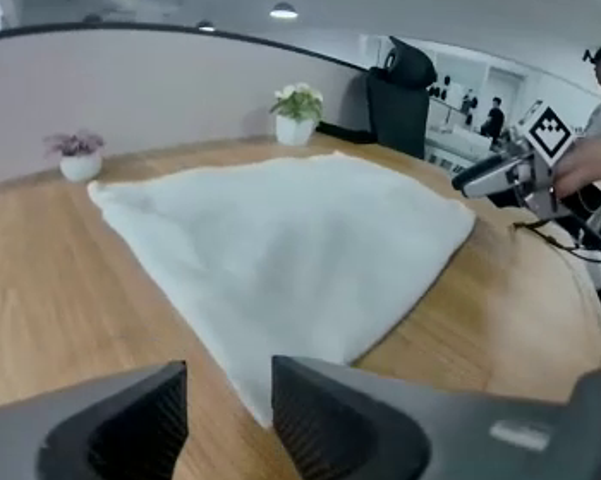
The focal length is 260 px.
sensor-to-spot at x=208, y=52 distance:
0.44 m
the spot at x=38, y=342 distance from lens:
0.10 m
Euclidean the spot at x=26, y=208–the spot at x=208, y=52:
0.46 m
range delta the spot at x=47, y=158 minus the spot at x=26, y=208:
0.09 m
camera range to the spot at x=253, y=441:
0.11 m
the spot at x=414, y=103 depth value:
1.08 m
